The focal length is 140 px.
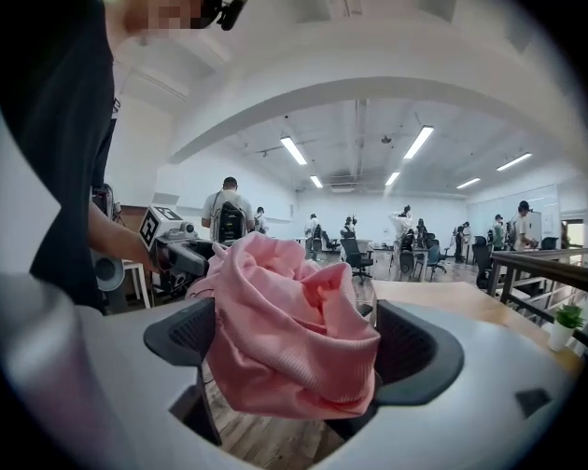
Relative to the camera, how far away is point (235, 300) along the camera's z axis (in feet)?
0.335

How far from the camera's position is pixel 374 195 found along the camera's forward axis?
15.971 feet

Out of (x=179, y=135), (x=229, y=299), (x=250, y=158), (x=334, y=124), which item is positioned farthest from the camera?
(x=250, y=158)

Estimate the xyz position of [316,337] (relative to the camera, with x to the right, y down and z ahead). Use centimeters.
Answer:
(1.6, 7.2, 8.6)

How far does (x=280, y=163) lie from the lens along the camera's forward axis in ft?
13.158

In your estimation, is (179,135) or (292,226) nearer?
(179,135)

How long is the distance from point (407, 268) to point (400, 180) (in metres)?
4.140

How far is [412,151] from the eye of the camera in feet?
7.077

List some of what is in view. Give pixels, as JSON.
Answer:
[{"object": "cloth", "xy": [286, 341]}]

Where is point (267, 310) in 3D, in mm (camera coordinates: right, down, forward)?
(-20, 56, 98)

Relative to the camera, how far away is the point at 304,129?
2622mm

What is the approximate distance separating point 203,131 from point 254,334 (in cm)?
189.8

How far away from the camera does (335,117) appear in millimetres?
2231

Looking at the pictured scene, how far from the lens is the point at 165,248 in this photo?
0.676 feet

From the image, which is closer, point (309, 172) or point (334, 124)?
point (334, 124)

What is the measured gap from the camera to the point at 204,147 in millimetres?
1466

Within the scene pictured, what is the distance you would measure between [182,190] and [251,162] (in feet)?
6.803

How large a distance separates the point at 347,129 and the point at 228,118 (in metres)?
2.603
